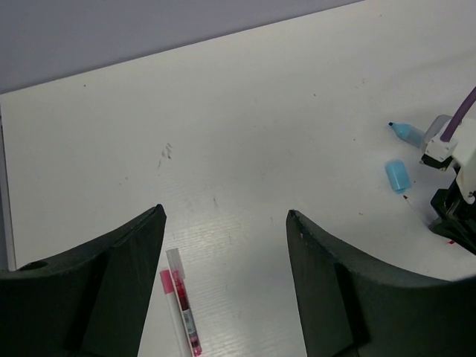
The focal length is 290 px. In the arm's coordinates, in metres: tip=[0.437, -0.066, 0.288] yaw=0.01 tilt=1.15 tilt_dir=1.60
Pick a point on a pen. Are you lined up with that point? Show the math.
Pen: pixel (172, 253)
Spot straight below the gripper: (239, 245)
Offset right in the image ≈ -0.093 m
Offset up in the image ≈ -0.012 m
Image right, in the arm's axes = (cos(yaw), sin(yaw)) = (cos(0.01), sin(0.01)) = (1.000, 0.010)
Image up, in the arm's axes = (-sin(yaw), cos(yaw)) = (-0.010, 1.000)
Move = offset right · image right + offset up · image up = -0.093 · (1.000, 0.010) + (-0.012) · (-0.010, 1.000) = (-0.093, -0.013) m
Target = tip + move = (0.437, -0.066) + (-0.093, -0.013) = (0.344, -0.079) m
Length of the move = √((-0.093)² + (-0.013)²) = 0.094 m
Lined up (within 0.02 m)? 0.094 ≥ 0.02, so no
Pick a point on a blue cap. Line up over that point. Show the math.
Blue cap: pixel (397, 174)
Spot straight below the gripper: (239, 245)
Offset right in the image ≈ 0.222 m
Offset up in the image ≈ 0.099 m
Image right, in the arm's axes = (cos(yaw), sin(yaw)) = (cos(0.01), sin(0.01)) = (1.000, 0.010)
Image up, in the arm's axes = (-sin(yaw), cos(yaw)) = (-0.010, 1.000)
Move = offset right · image right + offset up · image up = 0.222 · (1.000, 0.010) + 0.099 · (-0.010, 1.000) = (0.221, 0.101) m
Target = tip + move = (0.437, -0.066) + (0.221, 0.101) = (0.658, 0.035) m
Length of the move = √(0.221² + 0.101²) = 0.243 m
Lined up before moving (within 0.02 m)? 0.243 ≥ 0.02, so no
